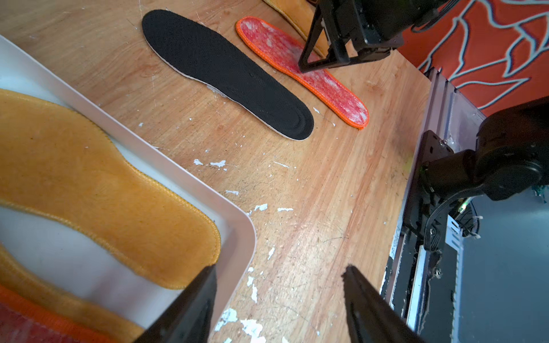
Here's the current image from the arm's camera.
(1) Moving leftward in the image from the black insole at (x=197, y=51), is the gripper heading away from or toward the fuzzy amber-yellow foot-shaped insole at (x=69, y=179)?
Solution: toward
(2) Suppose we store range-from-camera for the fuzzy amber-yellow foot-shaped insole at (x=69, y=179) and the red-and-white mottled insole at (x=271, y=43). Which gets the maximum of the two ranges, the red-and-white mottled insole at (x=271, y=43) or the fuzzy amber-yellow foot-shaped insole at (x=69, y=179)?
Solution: the red-and-white mottled insole
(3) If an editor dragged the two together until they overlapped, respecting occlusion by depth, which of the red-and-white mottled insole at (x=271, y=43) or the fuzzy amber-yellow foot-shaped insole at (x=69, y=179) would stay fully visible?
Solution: the fuzzy amber-yellow foot-shaped insole
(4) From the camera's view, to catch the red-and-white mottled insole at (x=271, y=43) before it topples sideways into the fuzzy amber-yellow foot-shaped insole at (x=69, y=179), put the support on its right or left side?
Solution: left
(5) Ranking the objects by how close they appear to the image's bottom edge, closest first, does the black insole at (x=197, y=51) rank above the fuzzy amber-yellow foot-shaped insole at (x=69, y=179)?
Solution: no
